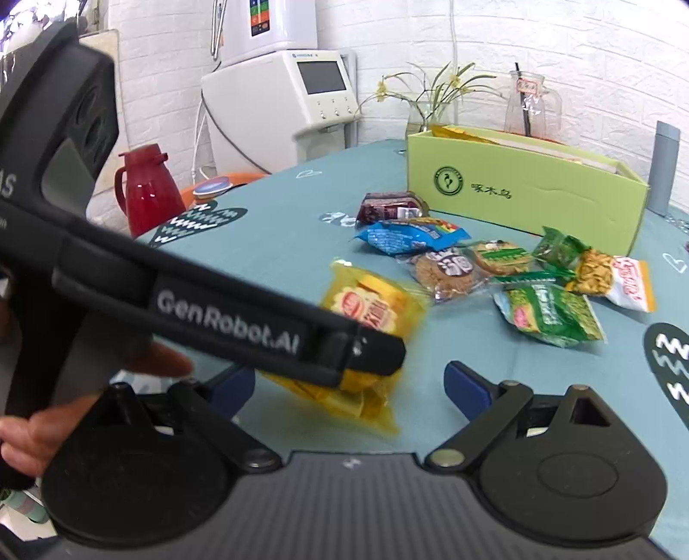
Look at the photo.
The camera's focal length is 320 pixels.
Locate a blue packet with one point. Format: JSON
Answer: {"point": [409, 237]}
Determine the distance from the green packet @ (551, 315) to the spot at pixel (259, 356). Answer in centimeters. Format: JSON
Answer: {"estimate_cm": 18.5}
Does this frame include the red jug? Format: JSON
Answer: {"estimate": true}
Now determine: the spot at pixel (227, 235) or the wrapped cookie @ (448, 267), which is farther from the camera? Format: JSON
Answer: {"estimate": "spot at pixel (227, 235)"}
